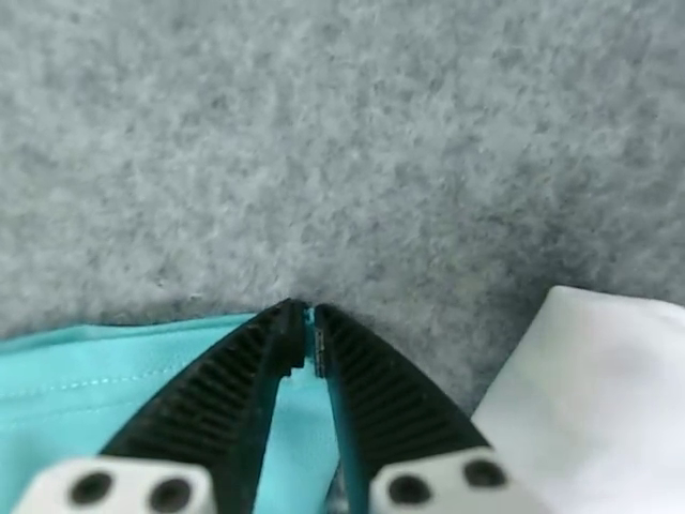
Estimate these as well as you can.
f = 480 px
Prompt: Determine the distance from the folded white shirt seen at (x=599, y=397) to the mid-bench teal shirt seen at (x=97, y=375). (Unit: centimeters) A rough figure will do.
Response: 12

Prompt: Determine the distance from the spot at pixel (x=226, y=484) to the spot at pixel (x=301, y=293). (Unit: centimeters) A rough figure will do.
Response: 5

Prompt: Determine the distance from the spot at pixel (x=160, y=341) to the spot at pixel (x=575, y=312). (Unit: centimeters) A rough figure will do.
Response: 10

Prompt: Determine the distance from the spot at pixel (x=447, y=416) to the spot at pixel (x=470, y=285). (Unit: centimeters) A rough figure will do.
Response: 4

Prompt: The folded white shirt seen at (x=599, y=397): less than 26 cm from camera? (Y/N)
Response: Y

